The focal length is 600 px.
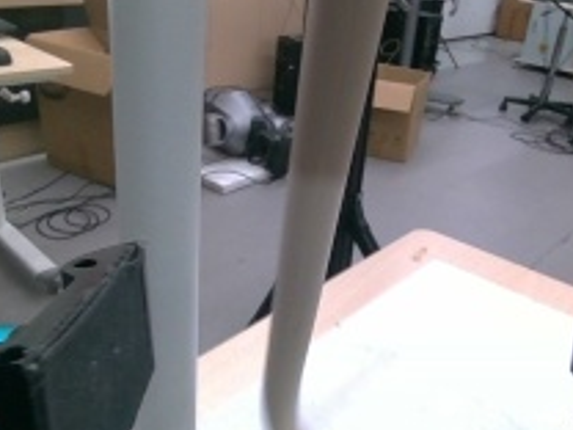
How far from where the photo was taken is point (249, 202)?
7.543ft

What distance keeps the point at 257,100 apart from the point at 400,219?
0.854 metres

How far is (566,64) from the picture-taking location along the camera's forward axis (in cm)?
465.8

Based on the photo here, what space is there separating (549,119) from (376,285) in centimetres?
347.2

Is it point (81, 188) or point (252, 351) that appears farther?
point (81, 188)

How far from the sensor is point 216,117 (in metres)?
2.537

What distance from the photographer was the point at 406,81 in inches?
108.96

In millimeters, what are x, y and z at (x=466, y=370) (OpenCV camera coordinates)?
(166, 143, 536)

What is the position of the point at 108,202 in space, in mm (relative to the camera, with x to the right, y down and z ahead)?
(-654, -43, 2235)

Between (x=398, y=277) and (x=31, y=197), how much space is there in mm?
1853

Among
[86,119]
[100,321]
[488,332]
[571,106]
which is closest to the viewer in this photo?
[100,321]

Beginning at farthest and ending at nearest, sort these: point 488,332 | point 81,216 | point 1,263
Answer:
point 81,216
point 1,263
point 488,332

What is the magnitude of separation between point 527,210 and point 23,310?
193.2 centimetres

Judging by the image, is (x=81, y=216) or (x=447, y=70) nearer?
(x=81, y=216)

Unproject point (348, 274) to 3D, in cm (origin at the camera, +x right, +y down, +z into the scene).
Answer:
(7.4, 7.1, 70.5)

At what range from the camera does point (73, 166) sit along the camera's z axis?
2432 millimetres

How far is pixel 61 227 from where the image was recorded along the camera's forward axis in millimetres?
2036

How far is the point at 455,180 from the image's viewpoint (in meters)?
2.699

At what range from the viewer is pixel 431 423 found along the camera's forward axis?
1.554 ft

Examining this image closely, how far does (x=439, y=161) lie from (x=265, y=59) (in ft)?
3.696

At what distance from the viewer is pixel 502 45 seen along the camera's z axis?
585.8 cm

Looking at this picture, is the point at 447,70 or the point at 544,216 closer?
the point at 544,216

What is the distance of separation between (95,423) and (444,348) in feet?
1.729
